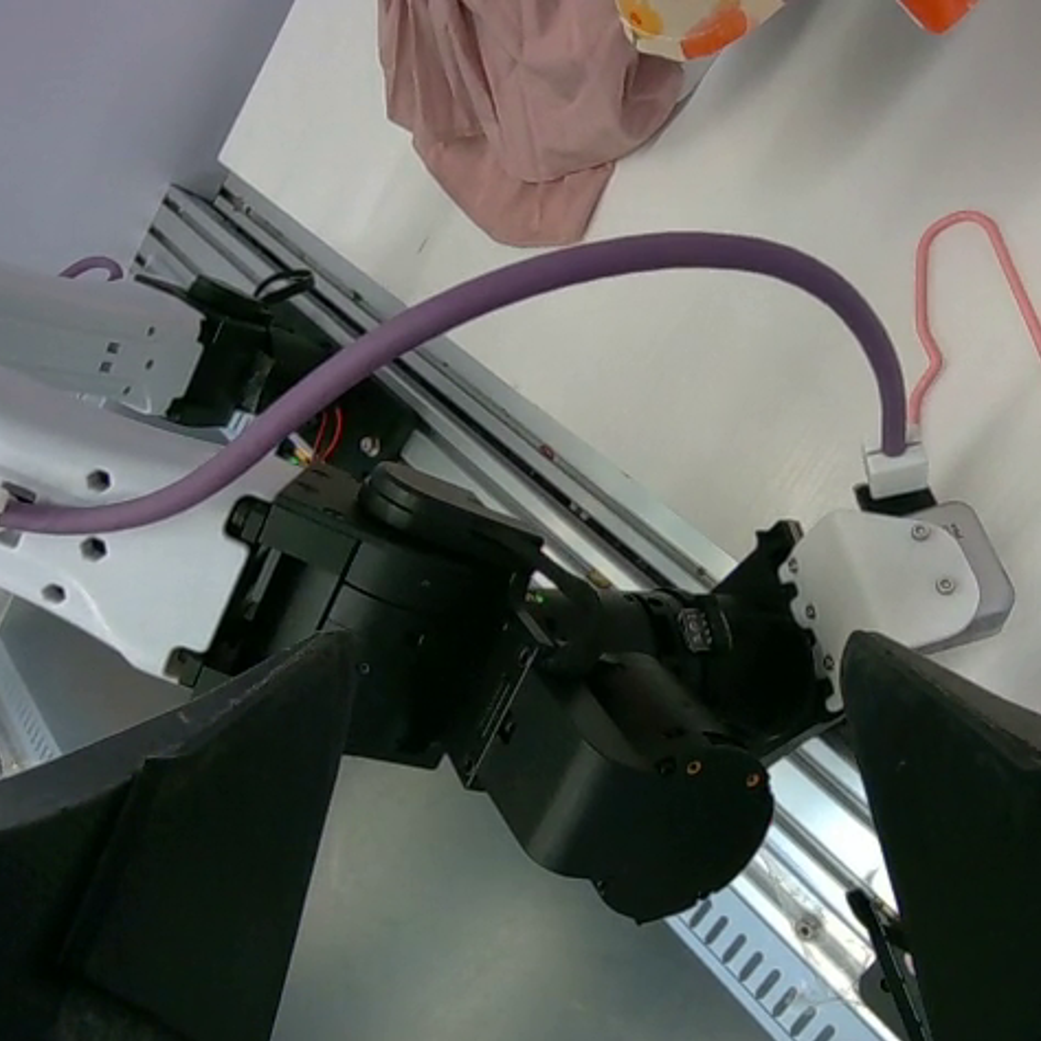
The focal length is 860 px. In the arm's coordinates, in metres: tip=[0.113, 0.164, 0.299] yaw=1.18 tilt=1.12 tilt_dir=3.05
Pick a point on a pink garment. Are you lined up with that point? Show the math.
Pink garment: at (521, 97)
Going straight down, the gripper lands at: (932, 666)
Error right in the picture ~ -0.190 m
Error up in the picture ~ 0.324 m
Picture right, in the arm's axes = (cos(yaw), sin(yaw)) = (cos(1.18), sin(1.18)) = (0.381, 0.925)
Picture up, in the arm's axes = (-sin(yaw), cos(yaw)) = (-0.925, 0.381)
Move = error right * picture right + error up * picture up = -0.190 * (0.381, 0.925) + 0.324 * (-0.925, 0.381) = (-0.372, -0.052) m
Target = tip + move = (0.113, 0.164) + (-0.372, -0.052) = (-0.259, 0.112) m
Length of the move = sqrt((-0.372)**2 + (-0.052)**2) = 0.376 m
Lined up (within 0.02 m)? 0.376 >= 0.02, so no
